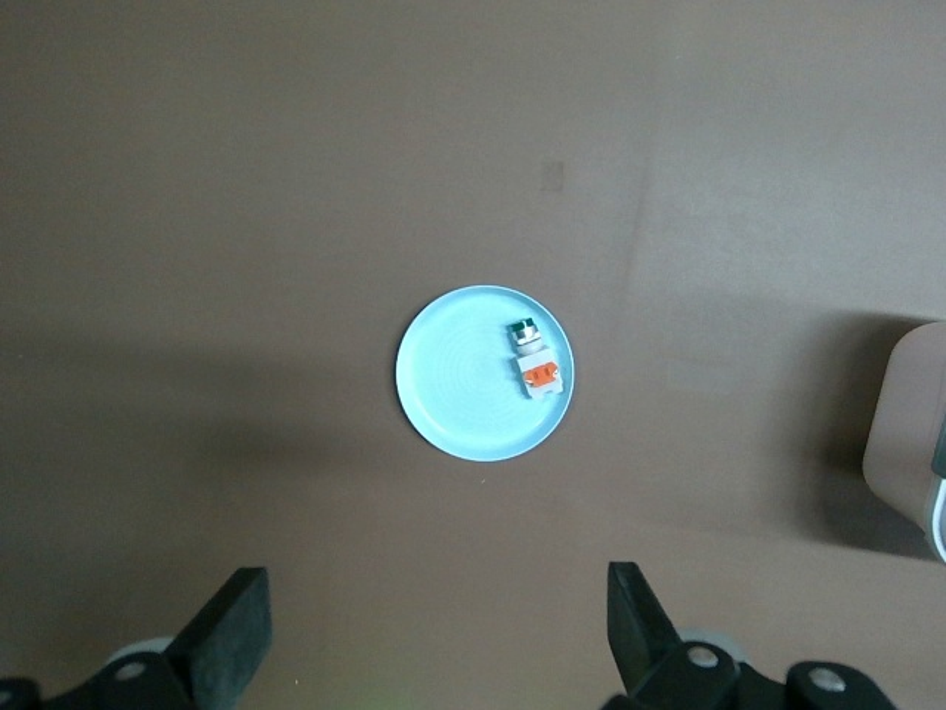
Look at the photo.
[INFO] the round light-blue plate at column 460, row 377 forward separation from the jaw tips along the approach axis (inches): 17.5
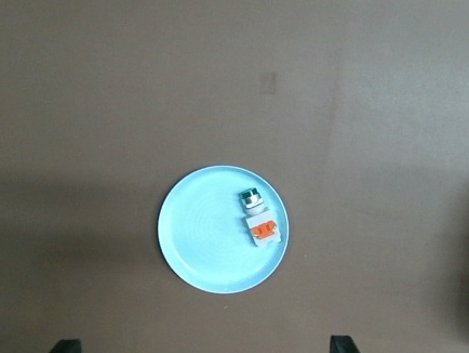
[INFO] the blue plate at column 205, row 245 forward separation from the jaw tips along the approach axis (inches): 17.2
